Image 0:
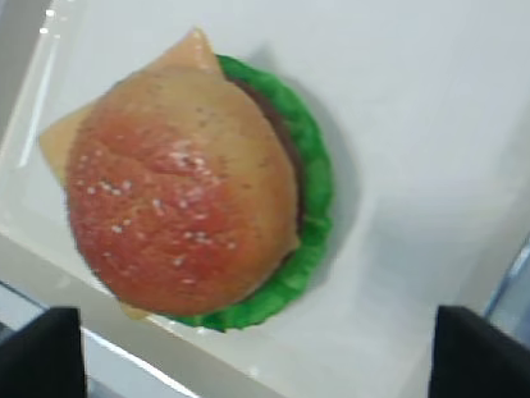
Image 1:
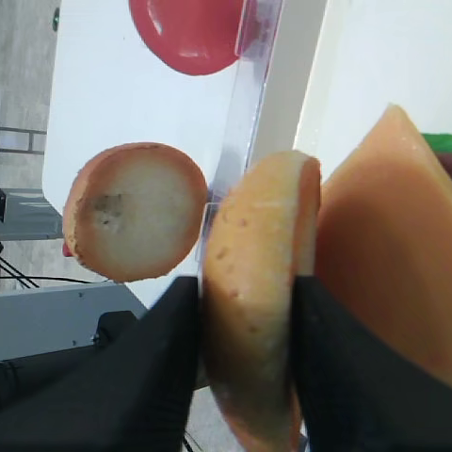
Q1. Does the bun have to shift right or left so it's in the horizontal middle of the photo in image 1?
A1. Right

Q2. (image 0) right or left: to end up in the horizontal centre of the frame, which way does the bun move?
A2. Right

